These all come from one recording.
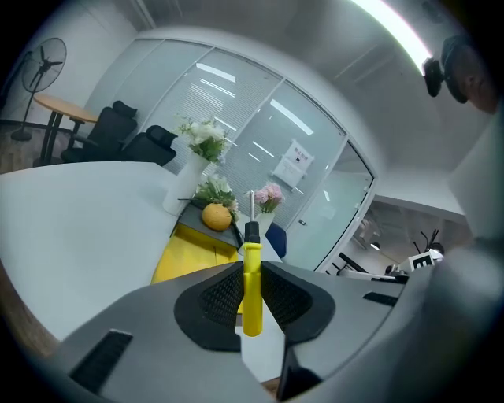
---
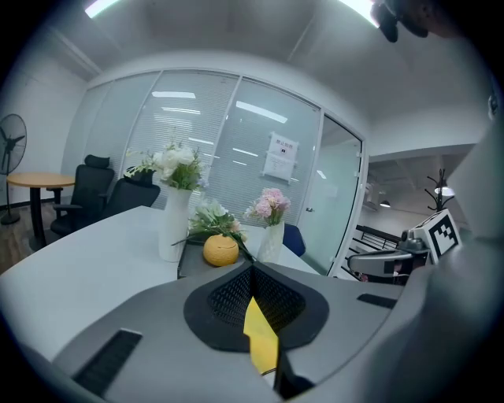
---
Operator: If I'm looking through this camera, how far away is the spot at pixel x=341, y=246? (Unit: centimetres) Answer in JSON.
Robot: {"estimate_cm": 148.5}
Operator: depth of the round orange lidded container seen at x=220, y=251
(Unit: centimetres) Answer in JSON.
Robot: {"estimate_cm": 27.9}
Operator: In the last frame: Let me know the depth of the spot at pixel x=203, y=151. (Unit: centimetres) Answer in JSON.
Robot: {"estimate_cm": 110.9}
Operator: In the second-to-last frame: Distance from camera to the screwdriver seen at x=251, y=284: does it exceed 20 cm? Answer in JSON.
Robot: {"estimate": false}
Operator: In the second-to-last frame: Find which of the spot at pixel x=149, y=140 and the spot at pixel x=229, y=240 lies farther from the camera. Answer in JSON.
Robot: {"estimate": "spot at pixel x=149, y=140"}
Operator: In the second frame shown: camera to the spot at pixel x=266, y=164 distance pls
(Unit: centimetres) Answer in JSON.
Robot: {"estimate_cm": 122.6}
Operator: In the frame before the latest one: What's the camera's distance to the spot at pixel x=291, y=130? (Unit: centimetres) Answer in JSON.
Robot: {"estimate_cm": 122.6}
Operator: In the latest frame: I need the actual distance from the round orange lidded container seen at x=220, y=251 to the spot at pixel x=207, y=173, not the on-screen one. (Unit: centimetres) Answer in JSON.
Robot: {"estimate_cm": 102.9}
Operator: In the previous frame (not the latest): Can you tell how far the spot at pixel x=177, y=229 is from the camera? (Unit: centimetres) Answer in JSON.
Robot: {"estimate_cm": 32.1}
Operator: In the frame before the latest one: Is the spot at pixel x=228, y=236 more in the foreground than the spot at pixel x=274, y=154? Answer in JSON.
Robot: {"estimate": true}
